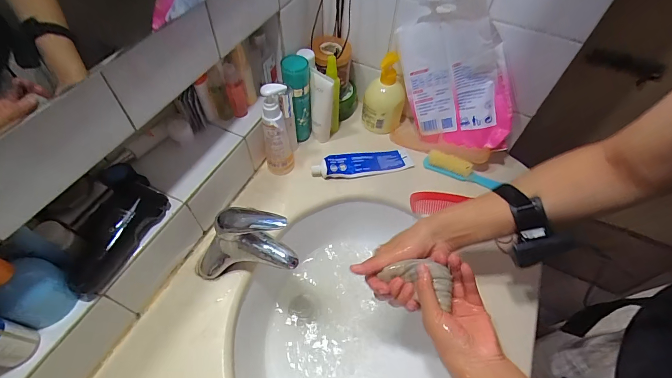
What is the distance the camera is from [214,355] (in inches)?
18.01

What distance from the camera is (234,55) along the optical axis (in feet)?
1.637

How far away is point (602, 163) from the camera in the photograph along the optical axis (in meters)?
0.364

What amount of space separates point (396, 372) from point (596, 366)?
31.9cm

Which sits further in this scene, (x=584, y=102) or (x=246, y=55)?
(x=584, y=102)

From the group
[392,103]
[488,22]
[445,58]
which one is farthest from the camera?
[392,103]

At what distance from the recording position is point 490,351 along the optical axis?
365 millimetres

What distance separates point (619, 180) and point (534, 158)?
0.413 meters

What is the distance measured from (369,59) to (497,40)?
10.58 inches

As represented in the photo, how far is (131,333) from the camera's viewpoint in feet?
1.509

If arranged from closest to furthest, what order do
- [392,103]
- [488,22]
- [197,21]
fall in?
[197,21], [488,22], [392,103]

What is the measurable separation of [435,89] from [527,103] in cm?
16.5

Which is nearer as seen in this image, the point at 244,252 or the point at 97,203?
the point at 97,203

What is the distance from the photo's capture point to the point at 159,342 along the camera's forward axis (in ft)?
1.493

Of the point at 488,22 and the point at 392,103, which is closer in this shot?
the point at 488,22

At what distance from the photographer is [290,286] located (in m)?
0.655

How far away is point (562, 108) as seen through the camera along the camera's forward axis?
2.274 feet

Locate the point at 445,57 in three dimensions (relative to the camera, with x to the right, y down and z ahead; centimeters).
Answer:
(19.2, -23.1, 57.8)

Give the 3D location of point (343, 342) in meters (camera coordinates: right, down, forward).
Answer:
(0.013, 0.282, 0.606)

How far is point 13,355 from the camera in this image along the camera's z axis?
336 mm

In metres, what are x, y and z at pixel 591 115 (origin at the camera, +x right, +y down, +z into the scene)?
(0.547, -0.157, 0.704)

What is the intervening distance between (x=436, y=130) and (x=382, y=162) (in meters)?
0.127

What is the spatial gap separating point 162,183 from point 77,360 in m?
0.354
